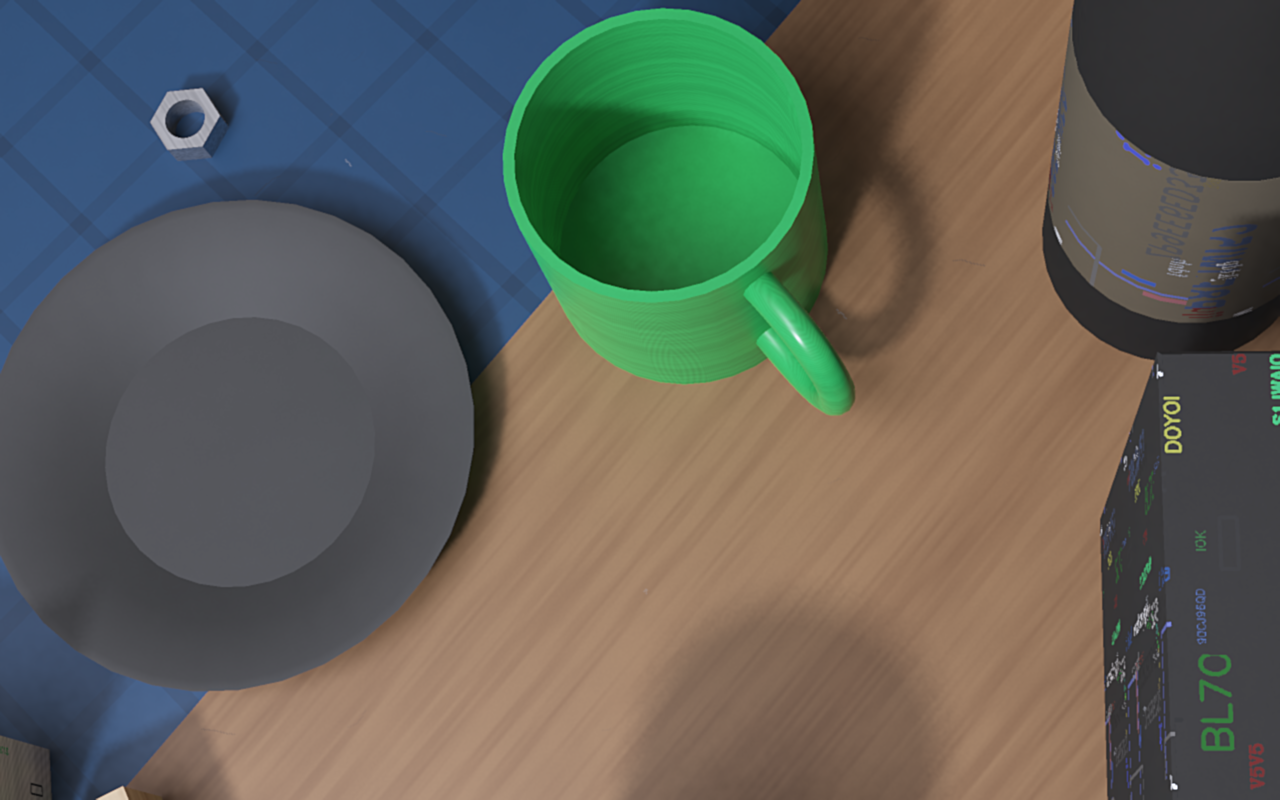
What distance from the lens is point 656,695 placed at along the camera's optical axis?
645mm

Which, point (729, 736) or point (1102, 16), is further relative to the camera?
point (729, 736)

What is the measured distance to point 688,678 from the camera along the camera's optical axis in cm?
64.6

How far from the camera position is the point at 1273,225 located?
54.0cm

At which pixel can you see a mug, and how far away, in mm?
[677,202], 679 mm

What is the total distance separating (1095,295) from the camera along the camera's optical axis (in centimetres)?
62.4

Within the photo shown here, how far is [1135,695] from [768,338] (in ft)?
0.530

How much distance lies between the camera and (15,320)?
701 millimetres

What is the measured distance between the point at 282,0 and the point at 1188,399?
359mm

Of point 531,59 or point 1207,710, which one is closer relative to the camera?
point 1207,710

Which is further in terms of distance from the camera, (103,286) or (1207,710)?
(103,286)

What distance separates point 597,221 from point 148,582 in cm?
17.1

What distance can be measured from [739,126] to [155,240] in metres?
0.179

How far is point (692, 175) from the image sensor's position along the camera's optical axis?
0.680 meters

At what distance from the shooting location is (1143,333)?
631 millimetres

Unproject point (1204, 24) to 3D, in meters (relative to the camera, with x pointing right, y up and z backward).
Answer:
(0.114, 0.076, -0.458)

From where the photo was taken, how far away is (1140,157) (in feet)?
1.692

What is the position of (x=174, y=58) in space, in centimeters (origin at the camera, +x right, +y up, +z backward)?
(-14.8, 10.8, -71.7)
